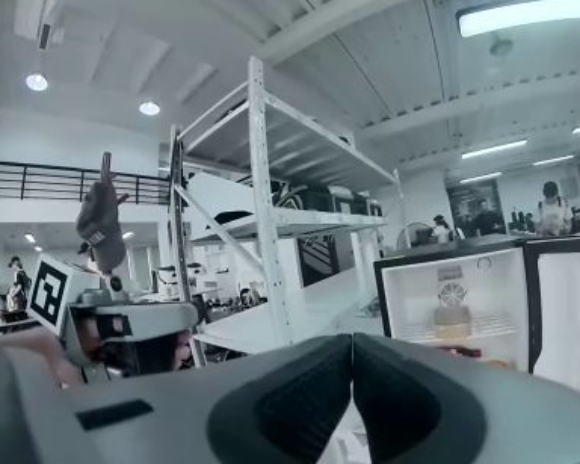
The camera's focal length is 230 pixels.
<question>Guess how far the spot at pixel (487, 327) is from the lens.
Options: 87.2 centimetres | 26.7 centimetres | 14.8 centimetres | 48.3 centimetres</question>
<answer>48.3 centimetres</answer>
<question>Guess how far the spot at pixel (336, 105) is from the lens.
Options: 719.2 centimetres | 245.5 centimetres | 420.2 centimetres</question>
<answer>245.5 centimetres</answer>
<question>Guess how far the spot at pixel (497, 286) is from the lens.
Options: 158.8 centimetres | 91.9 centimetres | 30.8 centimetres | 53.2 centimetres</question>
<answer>53.2 centimetres</answer>
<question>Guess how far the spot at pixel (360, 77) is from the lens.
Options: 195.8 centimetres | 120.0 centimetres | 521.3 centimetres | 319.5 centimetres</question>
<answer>195.8 centimetres</answer>
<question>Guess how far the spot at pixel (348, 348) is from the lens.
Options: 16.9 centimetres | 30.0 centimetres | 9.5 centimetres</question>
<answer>9.5 centimetres</answer>
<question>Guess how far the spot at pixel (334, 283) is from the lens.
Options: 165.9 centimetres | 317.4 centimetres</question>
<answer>165.9 centimetres</answer>
